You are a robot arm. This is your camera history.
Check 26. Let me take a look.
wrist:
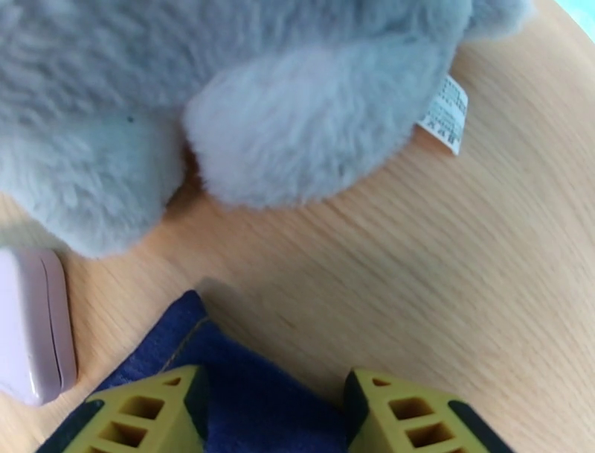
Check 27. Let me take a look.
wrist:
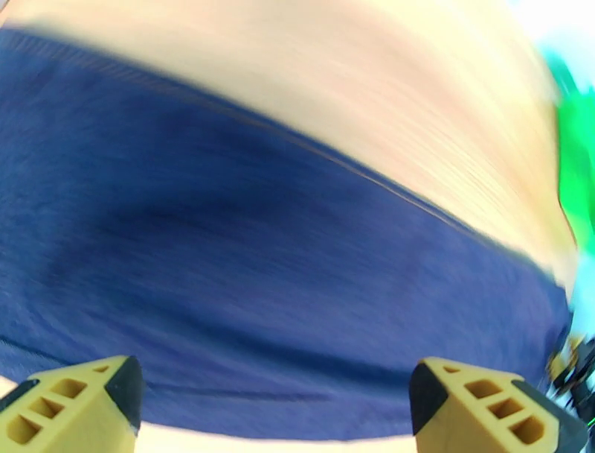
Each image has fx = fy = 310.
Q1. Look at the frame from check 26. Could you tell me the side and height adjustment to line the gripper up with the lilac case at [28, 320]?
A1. left: 3.8 in / up: 0.7 in

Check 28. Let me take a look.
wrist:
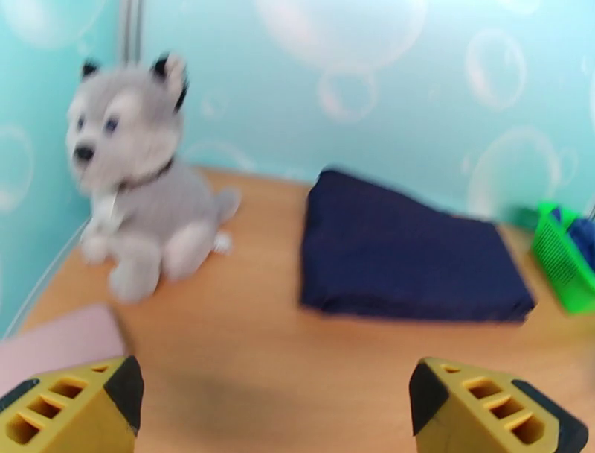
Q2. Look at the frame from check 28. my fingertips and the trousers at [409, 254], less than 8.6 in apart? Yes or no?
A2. no

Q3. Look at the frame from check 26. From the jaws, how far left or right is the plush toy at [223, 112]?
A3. left: 0.5 in

